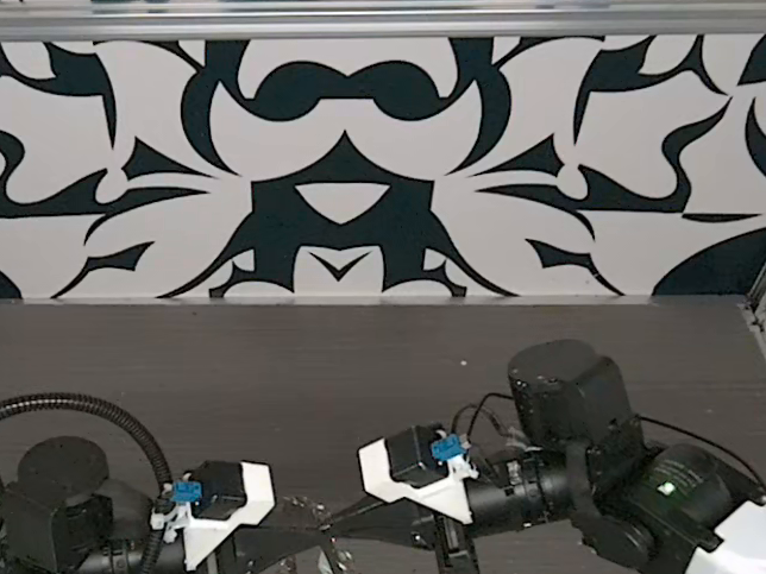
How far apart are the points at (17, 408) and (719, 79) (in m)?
0.905
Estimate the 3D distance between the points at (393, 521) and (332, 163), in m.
0.610
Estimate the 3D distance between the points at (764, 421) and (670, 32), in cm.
49.4
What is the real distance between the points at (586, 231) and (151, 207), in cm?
57.3
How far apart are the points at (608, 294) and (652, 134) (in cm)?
26.2
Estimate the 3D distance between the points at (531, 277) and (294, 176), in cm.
36.9
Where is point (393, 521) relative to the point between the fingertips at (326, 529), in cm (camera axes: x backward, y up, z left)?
4.1, 1.2, -4.5
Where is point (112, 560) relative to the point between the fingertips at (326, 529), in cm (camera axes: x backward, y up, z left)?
4.4, -1.5, 14.8
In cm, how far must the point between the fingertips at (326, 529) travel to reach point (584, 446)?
19.6
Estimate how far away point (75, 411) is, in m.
0.516
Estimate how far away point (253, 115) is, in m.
1.065
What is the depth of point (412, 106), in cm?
104.8
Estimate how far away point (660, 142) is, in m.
1.089
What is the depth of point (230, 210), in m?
1.153
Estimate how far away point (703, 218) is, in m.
1.182
